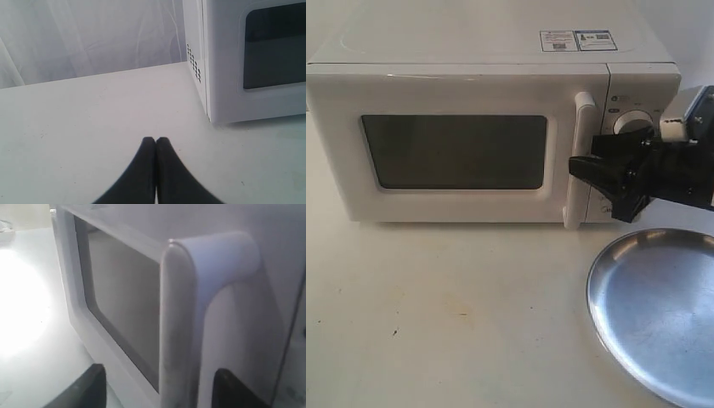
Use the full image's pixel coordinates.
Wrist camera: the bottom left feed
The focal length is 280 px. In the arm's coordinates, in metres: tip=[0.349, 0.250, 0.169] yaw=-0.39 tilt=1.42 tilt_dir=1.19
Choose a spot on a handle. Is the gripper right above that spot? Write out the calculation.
Handle: pixel (178, 359)
Where the gripper would land: (158, 388)
Offset right in the image ~ 0.007 m
Offset up in the image ~ -0.002 m
Image right, in the arm's axes = (cos(yaw), sin(yaw)) = (cos(-0.39), sin(-0.39)) = (0.925, -0.380)
Image up, in the arm's axes = (-sin(yaw), cos(yaw)) = (0.380, 0.925)
Move = offset right * image right + offset up * image up = 0.007 * (0.925, -0.380) + (-0.002) * (0.380, 0.925) = (0.006, -0.005) m
New position = tip + move = (0.349, 0.250) + (0.006, -0.005) = (0.355, 0.245) m
Length of the move = sqrt(0.006**2 + (-0.005)**2) = 0.008 m
Lined up (within 0.02 m)? 0.008 < 0.02, so yes
